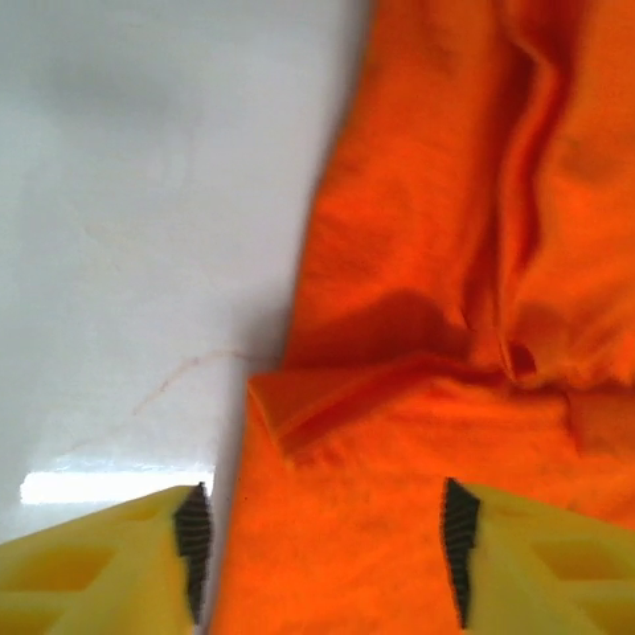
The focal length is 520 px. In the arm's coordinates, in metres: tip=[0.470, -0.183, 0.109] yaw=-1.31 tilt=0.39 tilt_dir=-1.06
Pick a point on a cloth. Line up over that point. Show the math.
Cloth: at (517, 307)
Going straight down, the gripper lands at: (223, 337)
Error right in the picture ≈ 0.104 m
Error up in the picture ≈ 0.001 m
Picture right, in the arm's axes = (cos(yaw), sin(yaw)) = (cos(-1.31), sin(-1.31)) = (0.258, -0.966)
Picture up, in the arm's axes = (-sin(yaw), cos(yaw)) = (0.966, 0.258)
Move = error right × picture right + error up × picture up = 0.104 × (0.258, -0.966) + 0.001 × (0.966, 0.258) = (0.028, -0.100) m
Target = tip + move = (0.470, -0.183) + (0.028, -0.100) = (0.498, -0.283) m
Length of the move = √(0.028² + (-0.100)²) = 0.104 m
Lined up before moving (within 0.02 m)? 0.104 ≥ 0.02, so no
